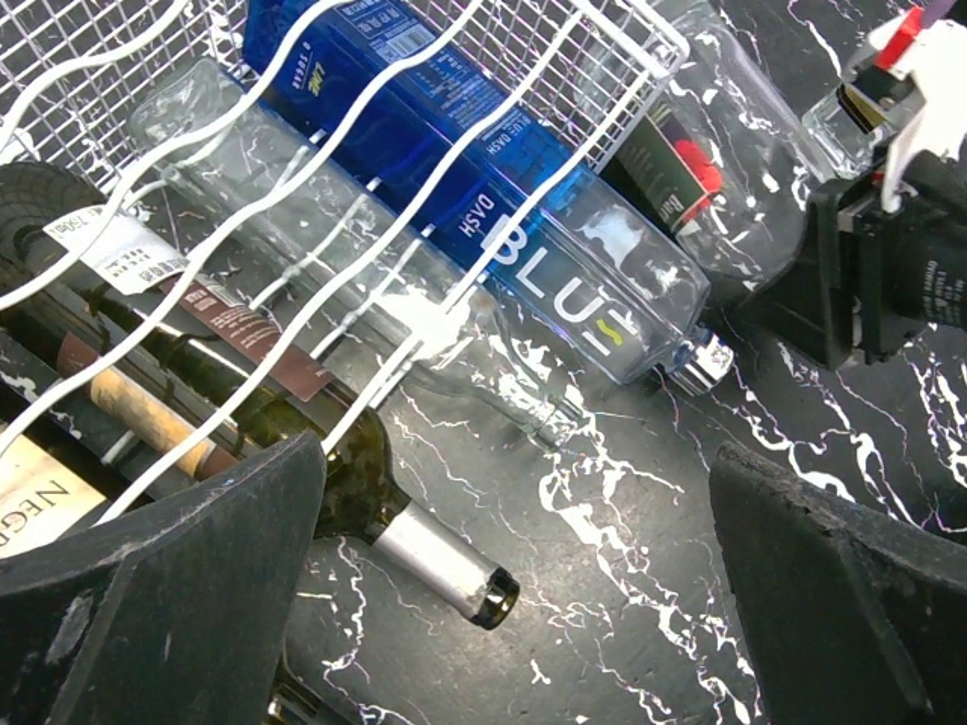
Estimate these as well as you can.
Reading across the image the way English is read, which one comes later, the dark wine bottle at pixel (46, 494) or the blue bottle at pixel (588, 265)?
the blue bottle
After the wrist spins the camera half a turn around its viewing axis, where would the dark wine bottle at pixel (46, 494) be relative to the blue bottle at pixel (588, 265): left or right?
right
